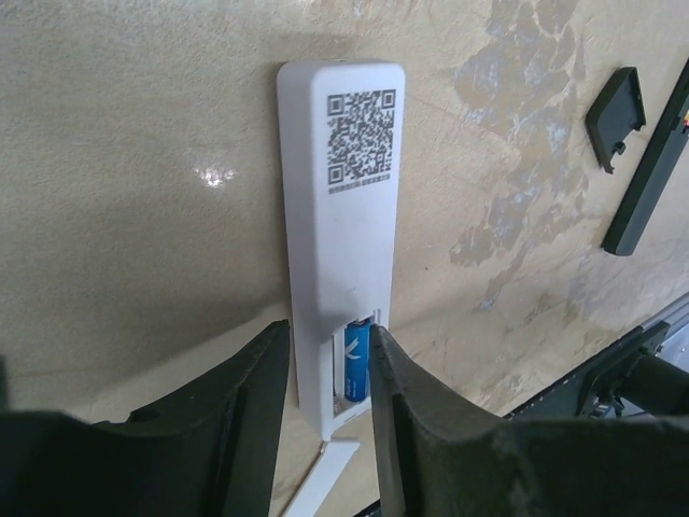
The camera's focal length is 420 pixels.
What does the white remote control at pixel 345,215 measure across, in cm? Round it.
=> ~4 centimetres
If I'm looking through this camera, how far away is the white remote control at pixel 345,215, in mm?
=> ~133 millimetres
